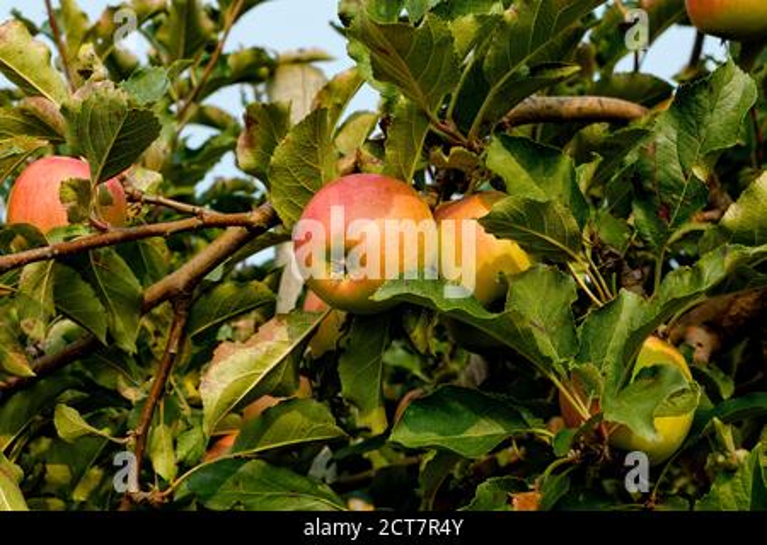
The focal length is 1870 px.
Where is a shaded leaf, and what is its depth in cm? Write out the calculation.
Position in the image: (259, 487)
Endpoints: (190, 481), (340, 498)
Apparent span = sqrt((340 - 190)**2 + (498 - 481)**2) = 151 px
Real span ~ 8.3 cm
Depth = focal length * real span / apparent span = 1870 * 8.3 / 151 = 102.8 cm
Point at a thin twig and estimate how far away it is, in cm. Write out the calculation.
Position in the image: (159, 384)
Endpoints: (121, 510), (188, 293)
Apparent span = sqrt((188 - 121)**2 + (510 - 293)**2) = 227 px
Real span ~ 12.8 cm
Depth = focal length * real span / apparent span = 1870 * 12.8 / 227 = 105.4 cm
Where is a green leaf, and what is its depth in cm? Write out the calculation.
Position in the image: (466, 314)
Endpoints: (387, 281), (551, 361)
Apparent span = sqrt((551 - 387)**2 + (361 - 281)**2) = 182 px
Real span ~ 8.8 cm
Depth = focal length * real span / apparent span = 1870 * 8.8 / 182 = 90.4 cm
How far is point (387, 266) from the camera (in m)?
0.946
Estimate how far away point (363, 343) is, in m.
1.015
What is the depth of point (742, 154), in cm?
138.9
